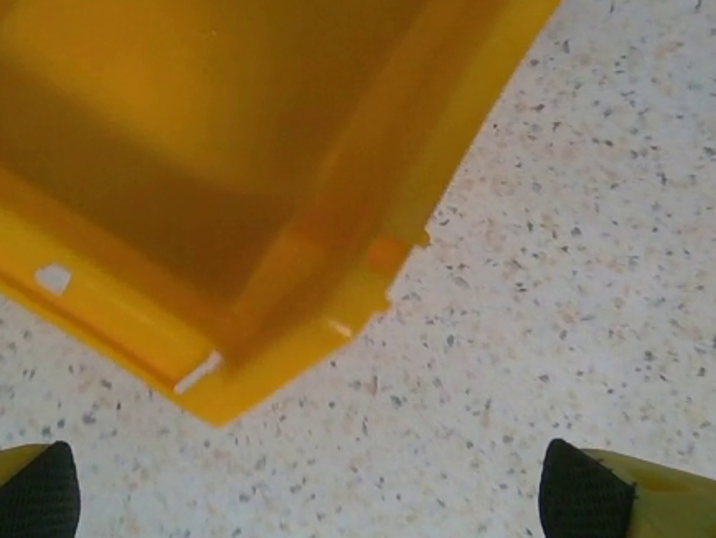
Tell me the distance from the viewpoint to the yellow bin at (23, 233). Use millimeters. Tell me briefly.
About 136 millimetres from the camera.
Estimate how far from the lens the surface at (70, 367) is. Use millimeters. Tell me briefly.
Estimated at 182 millimetres.
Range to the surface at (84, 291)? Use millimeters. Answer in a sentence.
The depth is 142 millimetres.
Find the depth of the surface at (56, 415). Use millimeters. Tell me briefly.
Somewhere near 182 millimetres.
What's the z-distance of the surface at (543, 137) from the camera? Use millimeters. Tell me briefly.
Estimated at 212 millimetres.
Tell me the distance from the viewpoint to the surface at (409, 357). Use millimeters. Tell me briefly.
Somewhere near 208 millimetres.
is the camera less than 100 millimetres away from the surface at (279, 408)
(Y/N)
N
